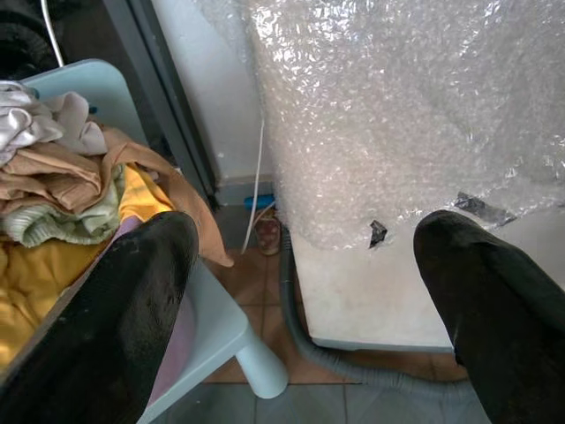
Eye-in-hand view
grey corrugated hose position in the image: (328, 360)
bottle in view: false
the point at (434, 124) or the point at (372, 326) farther away: the point at (372, 326)
